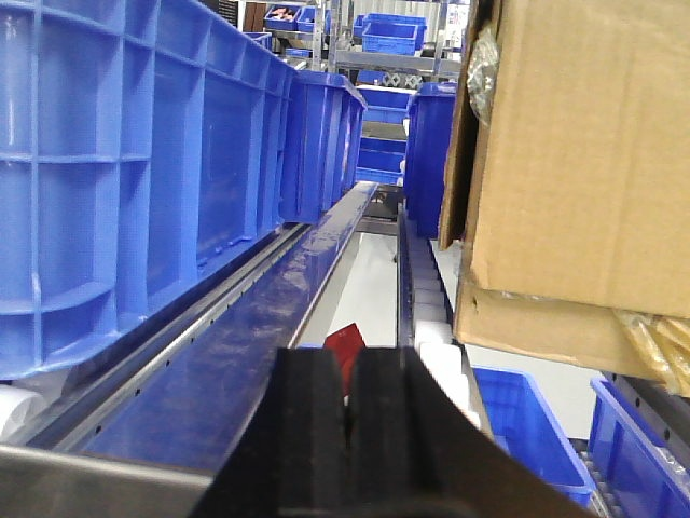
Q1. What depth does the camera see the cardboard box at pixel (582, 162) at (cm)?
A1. 26.2 cm

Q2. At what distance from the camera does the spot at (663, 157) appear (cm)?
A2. 25.6 cm

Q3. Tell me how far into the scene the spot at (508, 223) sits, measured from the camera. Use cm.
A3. 27.2 cm

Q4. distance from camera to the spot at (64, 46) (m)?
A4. 0.200 m

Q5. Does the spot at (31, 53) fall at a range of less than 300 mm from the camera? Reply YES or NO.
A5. YES

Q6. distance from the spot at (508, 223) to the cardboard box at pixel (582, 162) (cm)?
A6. 4.5 cm

